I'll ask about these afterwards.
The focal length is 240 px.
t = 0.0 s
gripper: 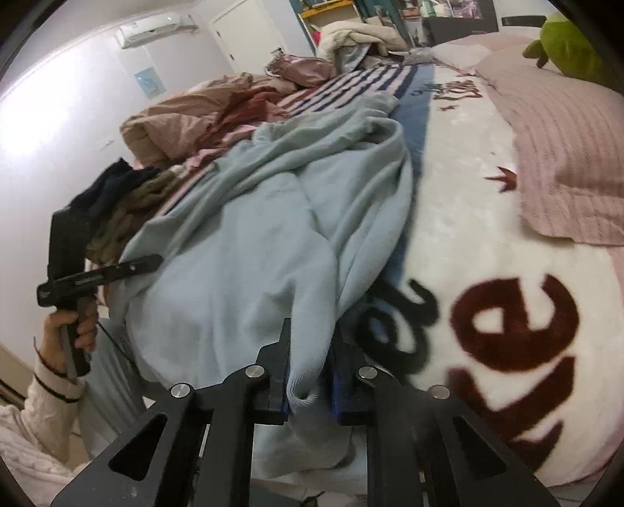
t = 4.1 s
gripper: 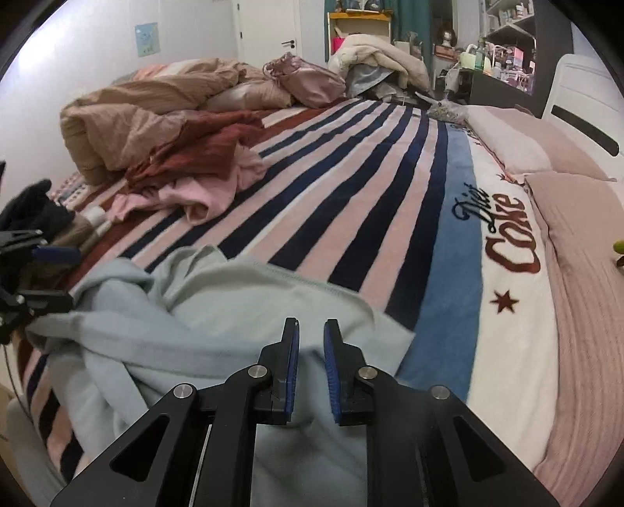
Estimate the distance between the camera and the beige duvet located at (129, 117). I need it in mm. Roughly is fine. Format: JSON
{"estimate_mm": 395}
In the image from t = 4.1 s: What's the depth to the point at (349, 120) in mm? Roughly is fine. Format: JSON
{"estimate_mm": 628}
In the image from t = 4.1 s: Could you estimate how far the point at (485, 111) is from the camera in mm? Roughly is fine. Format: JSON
{"estimate_mm": 593}
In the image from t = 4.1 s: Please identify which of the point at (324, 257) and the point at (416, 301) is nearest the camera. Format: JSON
{"estimate": "point at (416, 301)"}
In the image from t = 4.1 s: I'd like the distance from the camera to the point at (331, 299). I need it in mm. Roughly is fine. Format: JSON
{"estimate_mm": 211}
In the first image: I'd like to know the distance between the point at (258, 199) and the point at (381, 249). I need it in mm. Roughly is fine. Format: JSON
{"estimate_mm": 137}
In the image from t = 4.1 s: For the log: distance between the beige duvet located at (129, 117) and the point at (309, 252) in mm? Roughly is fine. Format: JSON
{"estimate_mm": 593}
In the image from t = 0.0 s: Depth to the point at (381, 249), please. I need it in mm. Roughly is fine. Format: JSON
{"estimate_mm": 139}
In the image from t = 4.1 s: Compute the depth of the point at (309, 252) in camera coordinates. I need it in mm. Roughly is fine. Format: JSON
{"estimate_mm": 263}
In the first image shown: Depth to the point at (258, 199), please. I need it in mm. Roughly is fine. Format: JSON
{"estimate_mm": 226}
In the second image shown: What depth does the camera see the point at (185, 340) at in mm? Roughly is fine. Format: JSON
{"estimate_mm": 127}
